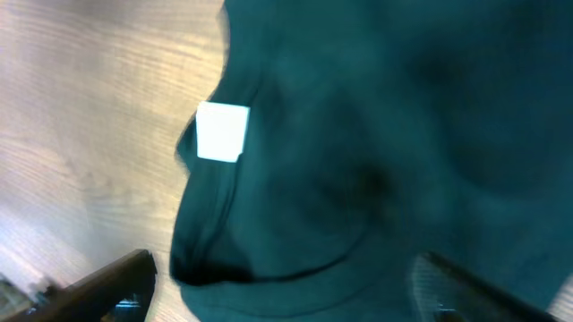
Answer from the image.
**Question:** What two moves in the plane perpendicular to the gripper's axis would put the TCP in line with the black fabric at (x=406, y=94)? Give it in cm. Answer in JSON. Positive means left and down.
**Answer:** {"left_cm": -7.2, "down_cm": -3.5}

**Question:** Camera distance of the black fabric? Give it in cm. Answer in JSON.
**Answer:** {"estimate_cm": 17.0}

